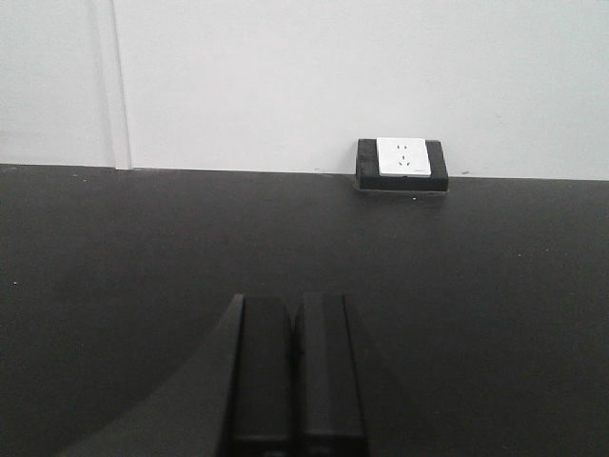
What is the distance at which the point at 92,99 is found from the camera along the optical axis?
2.712 ft

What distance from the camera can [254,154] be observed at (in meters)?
0.849

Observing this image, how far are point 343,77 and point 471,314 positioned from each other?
18.88 inches

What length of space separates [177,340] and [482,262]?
13.91 inches

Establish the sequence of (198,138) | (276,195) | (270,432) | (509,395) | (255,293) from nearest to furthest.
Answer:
1. (270,432)
2. (509,395)
3. (255,293)
4. (276,195)
5. (198,138)

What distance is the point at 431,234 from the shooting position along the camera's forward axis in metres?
0.614

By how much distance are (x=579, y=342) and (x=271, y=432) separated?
1.397 ft

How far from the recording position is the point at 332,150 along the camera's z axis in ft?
2.753

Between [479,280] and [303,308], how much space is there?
447mm

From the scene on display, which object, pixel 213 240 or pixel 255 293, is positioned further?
pixel 213 240

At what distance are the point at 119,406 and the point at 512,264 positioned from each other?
1.429 ft

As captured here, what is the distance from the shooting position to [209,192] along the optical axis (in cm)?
74.1

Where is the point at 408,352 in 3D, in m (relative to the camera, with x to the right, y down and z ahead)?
(0.095, 0.120, 0.391)

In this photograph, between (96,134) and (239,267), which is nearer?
(239,267)

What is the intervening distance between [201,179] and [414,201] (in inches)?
14.03

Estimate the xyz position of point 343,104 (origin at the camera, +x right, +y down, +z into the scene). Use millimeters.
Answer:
(85, -179, 807)

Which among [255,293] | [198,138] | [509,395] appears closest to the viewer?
[509,395]

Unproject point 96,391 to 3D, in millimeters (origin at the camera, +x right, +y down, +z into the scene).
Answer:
(-143, 133, 343)

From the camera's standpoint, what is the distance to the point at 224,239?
585 millimetres

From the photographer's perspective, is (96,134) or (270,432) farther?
(96,134)

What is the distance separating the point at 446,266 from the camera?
53.5 cm

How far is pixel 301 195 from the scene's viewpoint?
2.426 ft

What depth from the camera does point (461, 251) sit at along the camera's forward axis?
56.8 centimetres
